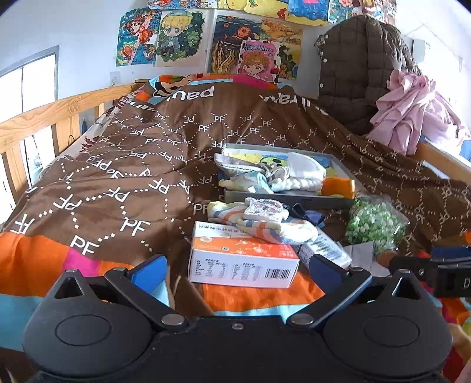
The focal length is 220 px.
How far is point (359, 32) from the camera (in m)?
0.682
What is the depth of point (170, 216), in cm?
35.0
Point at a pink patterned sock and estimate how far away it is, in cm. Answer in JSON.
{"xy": [265, 208], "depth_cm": 33.9}
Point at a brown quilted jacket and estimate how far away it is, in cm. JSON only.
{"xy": [359, 74], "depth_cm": 77.0}
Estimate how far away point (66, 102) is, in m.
0.404
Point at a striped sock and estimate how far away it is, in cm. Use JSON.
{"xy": [265, 227], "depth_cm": 28.1}
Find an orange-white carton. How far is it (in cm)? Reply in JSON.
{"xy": [241, 262], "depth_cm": 24.5}
